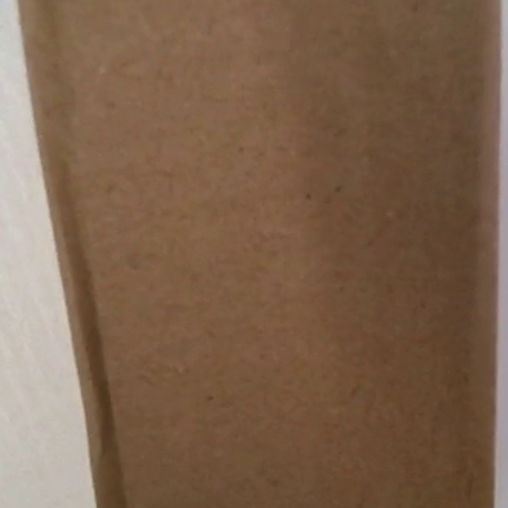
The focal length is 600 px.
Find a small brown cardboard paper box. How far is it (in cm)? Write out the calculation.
Location: (283, 260)
Opposite edges: (69, 319), (496, 319)
Apparent size = 496 − 69 = 427 px
True size ≈ 4.2 cm
Depth = focal length × true size / apparent size = 600 × 4.2 / 427 = 5.9 cm
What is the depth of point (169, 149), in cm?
5.4
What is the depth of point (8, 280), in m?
0.145
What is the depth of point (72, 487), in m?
0.162
